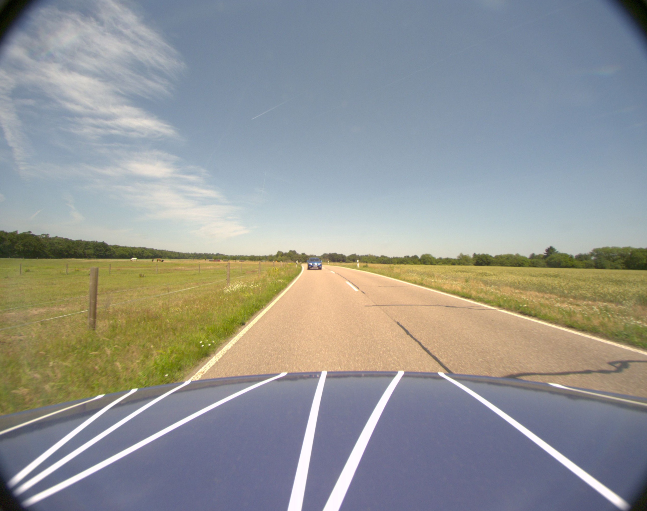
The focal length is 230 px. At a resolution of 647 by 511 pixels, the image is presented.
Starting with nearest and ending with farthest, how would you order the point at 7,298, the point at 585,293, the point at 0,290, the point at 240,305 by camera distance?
the point at 240,305 → the point at 585,293 → the point at 7,298 → the point at 0,290

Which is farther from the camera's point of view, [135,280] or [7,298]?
[135,280]

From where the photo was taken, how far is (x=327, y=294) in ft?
32.8

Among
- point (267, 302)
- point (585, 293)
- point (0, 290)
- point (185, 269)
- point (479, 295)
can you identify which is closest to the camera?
point (267, 302)

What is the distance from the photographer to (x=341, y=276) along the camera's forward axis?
18889 millimetres

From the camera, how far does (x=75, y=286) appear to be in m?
18.0

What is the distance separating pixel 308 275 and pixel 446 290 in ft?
41.6

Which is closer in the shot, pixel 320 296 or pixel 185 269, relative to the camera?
pixel 320 296

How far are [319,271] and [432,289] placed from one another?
17037 millimetres

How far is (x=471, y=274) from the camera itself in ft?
79.2

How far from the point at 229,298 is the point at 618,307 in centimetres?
1596

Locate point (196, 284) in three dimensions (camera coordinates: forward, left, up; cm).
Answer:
(1803, 1018, -212)

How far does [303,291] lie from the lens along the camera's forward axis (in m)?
10.9

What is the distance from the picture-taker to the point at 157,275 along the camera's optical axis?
28437 millimetres

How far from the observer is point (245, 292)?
1022cm

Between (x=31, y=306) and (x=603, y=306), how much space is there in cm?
2409

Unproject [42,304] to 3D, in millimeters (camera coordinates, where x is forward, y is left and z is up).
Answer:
(10126, 12588, -2082)

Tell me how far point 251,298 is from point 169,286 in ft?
42.4

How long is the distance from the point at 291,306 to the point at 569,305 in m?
12.2

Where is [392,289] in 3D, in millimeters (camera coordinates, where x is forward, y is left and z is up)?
(11031, -3284, -1537)

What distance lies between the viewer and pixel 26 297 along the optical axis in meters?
12.5

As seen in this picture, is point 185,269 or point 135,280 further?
point 185,269

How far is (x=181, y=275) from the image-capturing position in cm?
2856
